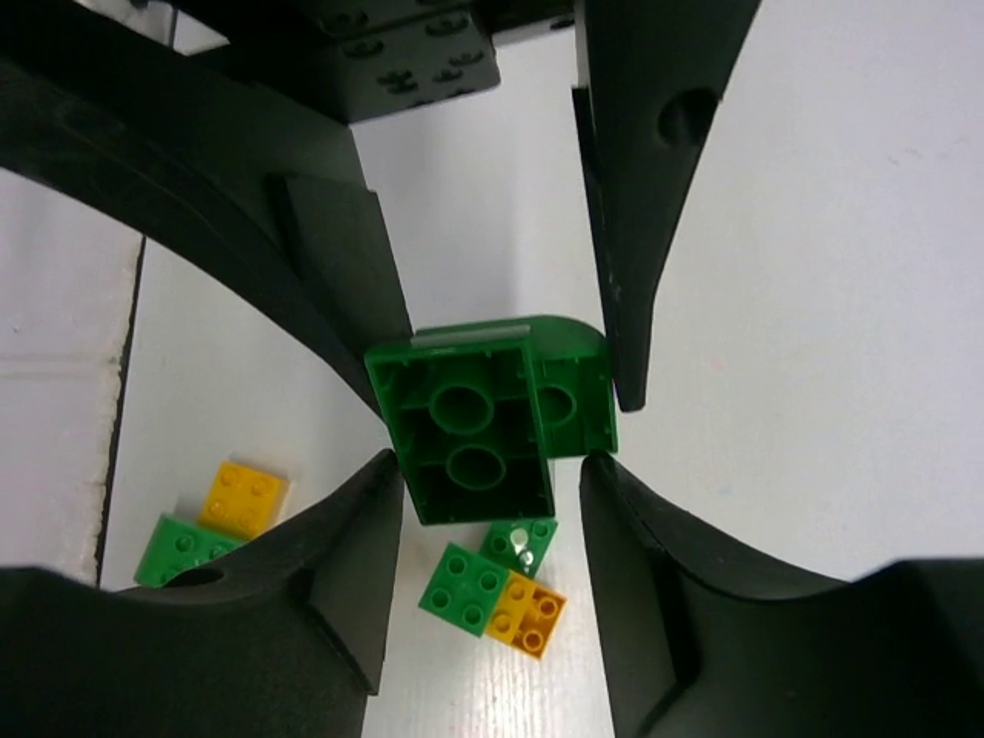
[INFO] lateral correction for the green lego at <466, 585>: left
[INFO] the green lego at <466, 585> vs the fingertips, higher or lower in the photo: lower
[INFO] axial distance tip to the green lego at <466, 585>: 0.03m
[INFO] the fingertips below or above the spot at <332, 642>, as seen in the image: above
